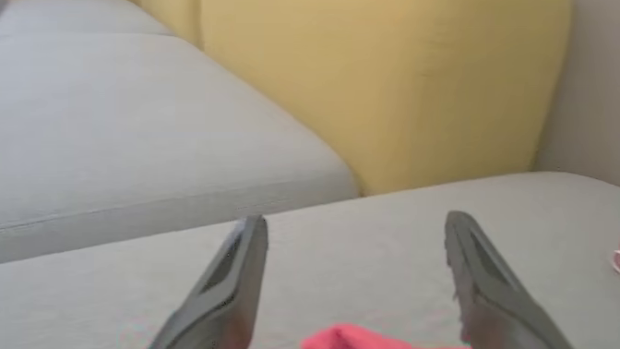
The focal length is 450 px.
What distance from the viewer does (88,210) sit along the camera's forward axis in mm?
516

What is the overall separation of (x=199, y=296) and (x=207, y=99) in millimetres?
769

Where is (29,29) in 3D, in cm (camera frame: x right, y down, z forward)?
(-85.5, -44.4, 144.6)

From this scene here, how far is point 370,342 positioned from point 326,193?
46.8 centimetres

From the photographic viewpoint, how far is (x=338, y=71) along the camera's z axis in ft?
2.505

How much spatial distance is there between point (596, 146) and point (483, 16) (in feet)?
1.007

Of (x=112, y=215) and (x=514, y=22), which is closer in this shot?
(x=112, y=215)

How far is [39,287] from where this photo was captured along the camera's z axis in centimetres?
33.4

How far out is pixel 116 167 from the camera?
0.572 m

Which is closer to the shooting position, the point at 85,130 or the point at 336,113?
the point at 85,130

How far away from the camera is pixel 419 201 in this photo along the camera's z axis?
0.489 m

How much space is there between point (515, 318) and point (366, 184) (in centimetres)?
66.2

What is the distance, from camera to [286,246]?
15.19 inches

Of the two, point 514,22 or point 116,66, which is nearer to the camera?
point 514,22

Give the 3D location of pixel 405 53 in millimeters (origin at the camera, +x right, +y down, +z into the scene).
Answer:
(132, -167, 615)

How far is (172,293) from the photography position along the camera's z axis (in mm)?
325

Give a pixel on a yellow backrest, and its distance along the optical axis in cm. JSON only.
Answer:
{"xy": [389, 40], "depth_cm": 63.5}

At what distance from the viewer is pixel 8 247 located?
18.88 inches
